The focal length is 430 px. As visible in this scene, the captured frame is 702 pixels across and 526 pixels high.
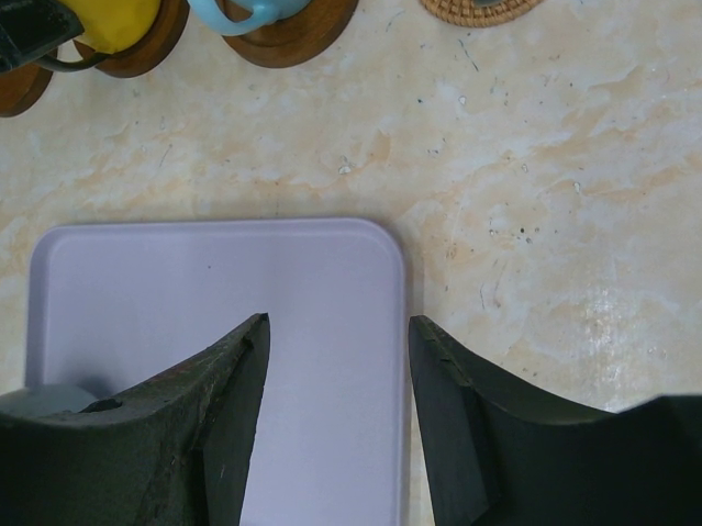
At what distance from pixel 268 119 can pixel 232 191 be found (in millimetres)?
57

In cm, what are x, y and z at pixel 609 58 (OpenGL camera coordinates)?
(14.4, 11.4, -23.9)

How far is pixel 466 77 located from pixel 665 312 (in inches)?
6.81

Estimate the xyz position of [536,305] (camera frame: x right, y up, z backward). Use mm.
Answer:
(105, -24, -243)

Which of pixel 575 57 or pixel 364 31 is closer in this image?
pixel 575 57

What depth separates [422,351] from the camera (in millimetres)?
124

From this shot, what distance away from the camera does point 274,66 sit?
0.981 feet

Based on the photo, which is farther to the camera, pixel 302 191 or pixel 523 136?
pixel 302 191

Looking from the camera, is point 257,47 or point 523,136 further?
point 257,47

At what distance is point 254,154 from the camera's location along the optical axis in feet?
0.994

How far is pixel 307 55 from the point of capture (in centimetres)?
29.0

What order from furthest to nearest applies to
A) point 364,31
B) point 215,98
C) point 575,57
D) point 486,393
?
1. point 215,98
2. point 364,31
3. point 575,57
4. point 486,393

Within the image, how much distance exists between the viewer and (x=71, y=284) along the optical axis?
1.128ft

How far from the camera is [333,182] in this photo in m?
0.284

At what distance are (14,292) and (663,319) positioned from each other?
47.6cm

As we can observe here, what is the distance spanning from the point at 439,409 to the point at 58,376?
1.170ft

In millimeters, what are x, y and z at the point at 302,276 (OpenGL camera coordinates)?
(-32, -9, -285)

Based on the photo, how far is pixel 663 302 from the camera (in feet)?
0.737

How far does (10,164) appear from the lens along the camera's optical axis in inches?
14.77

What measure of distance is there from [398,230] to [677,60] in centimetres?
17.4

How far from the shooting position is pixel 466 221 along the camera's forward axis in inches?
10.13

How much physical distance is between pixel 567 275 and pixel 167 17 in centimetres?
33.0

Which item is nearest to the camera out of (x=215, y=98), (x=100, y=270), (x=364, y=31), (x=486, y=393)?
(x=486, y=393)
